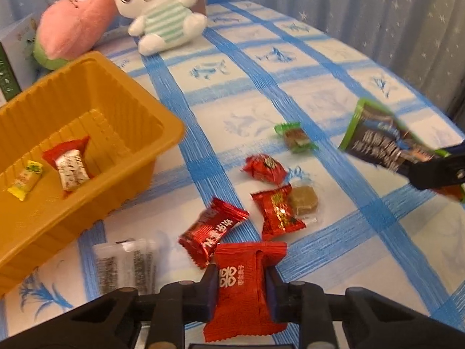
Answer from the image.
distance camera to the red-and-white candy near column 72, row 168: 20 centimeters
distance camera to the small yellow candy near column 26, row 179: 21 centimeters
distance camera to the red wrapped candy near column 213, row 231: 19 centimeters
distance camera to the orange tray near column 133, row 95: 20 centimeters
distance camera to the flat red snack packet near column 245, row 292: 14 centimeters
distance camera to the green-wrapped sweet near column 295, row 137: 25 centimeters
